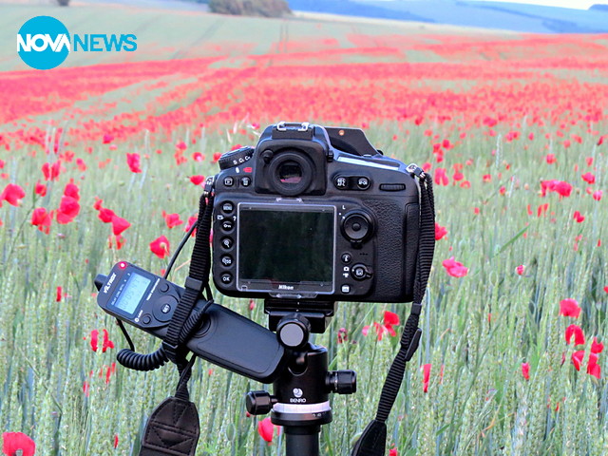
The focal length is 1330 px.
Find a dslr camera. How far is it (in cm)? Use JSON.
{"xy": [314, 219], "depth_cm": 91.8}
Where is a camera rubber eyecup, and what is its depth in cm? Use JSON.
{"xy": [290, 173], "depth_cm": 93.7}
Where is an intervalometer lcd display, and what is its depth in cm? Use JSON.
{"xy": [132, 293], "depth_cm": 93.3}
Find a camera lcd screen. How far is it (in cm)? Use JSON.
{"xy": [286, 246], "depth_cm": 91.2}
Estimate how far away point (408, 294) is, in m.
0.949
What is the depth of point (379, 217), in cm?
94.1
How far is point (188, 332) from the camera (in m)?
0.915
